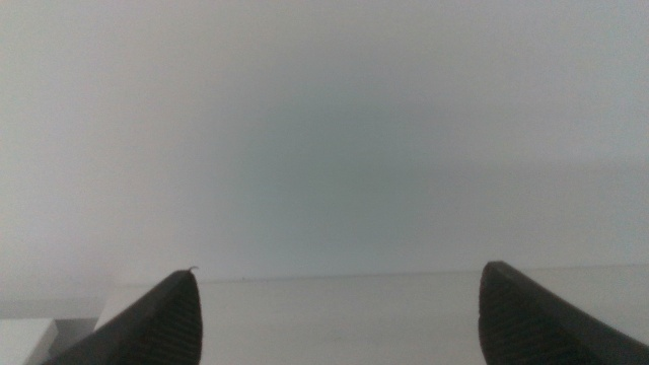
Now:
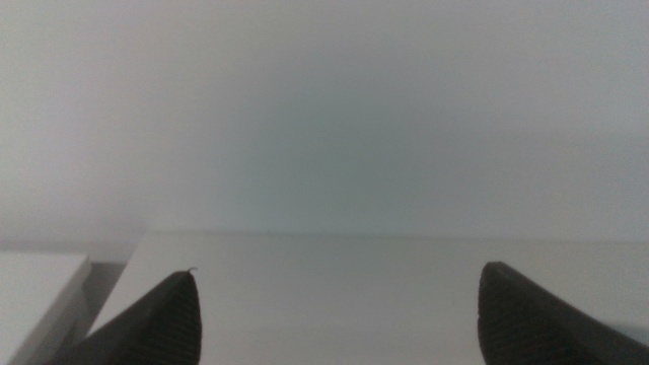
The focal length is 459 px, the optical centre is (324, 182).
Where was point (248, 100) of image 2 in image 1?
[216, 150]
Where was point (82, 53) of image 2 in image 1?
[40, 110]
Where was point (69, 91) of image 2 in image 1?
[28, 149]
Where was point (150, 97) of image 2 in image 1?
[114, 151]
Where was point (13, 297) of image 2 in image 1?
out of view
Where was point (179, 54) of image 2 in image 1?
[143, 107]
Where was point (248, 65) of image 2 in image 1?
[215, 115]
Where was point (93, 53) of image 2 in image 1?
[52, 109]
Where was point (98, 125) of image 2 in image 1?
[61, 181]
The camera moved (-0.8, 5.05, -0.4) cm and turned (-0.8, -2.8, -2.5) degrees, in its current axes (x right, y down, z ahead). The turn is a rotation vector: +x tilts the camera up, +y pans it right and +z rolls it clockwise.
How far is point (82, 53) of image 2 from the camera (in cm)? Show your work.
Match in image 1: (40, 110)
Lens distortion: small
Corrected for the turn = (40, 110) rotated by (0.8, 2.8, 2.5) degrees = (73, 94)
Shift in y = 94 − 53 = 41 px
Pixels from centre = 94 − 182 = -88 px
Depth = (focal length × move down − pixels from centre × move ahead) / shift = (459 × 5.05 − (-88) × (-0.4)) / 41 = (2317.95 − 35.2) / 41 = 2282.75 / 41 = 55.7 cm
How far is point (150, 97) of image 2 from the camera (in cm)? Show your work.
Match in image 1: (114, 151)
Lens distortion: small
Corrected for the turn = (114, 151) rotated by (0.8, 2.8, 2.5) degrees = (142, 137)
Shift in y = 137 − 97 = 40 px
Pixels from centre = 137 − 182 = -45 px
Depth = (focal length × move down − pixels from centre × move ahead) / shift = (459 × 5.05 − (-45) × (-0.4)) / 40 = (2317.95 − 18) / 40 = 2299.95 / 40 = 57.5 cm
